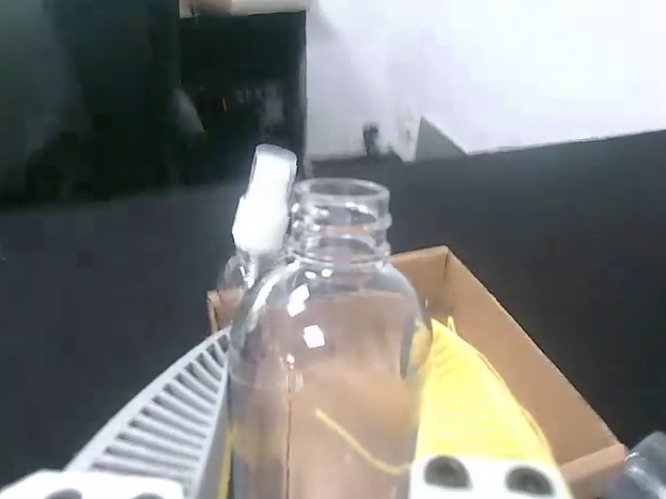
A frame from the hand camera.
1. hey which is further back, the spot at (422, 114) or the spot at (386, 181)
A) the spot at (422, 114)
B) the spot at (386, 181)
A
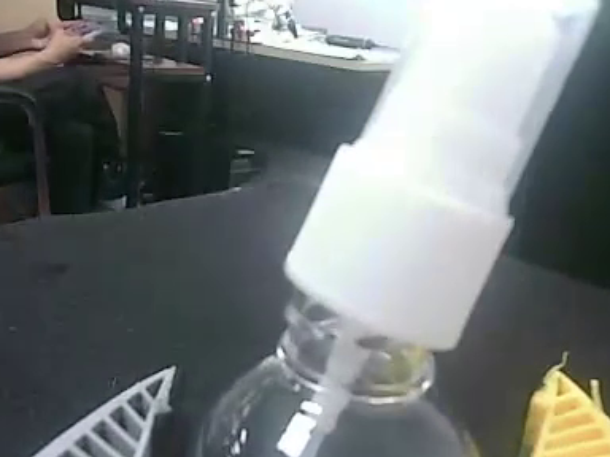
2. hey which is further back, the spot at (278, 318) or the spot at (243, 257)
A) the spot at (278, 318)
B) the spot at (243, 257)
B
